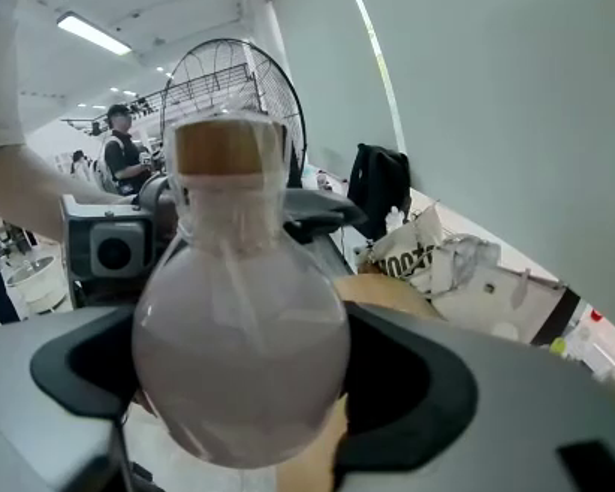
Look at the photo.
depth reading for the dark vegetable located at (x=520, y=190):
dark vegetable not found
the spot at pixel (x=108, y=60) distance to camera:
175.5 centimeters
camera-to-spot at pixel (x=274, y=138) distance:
7.6 centimeters
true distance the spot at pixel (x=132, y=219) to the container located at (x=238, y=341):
9.2 centimeters
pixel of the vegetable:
not found
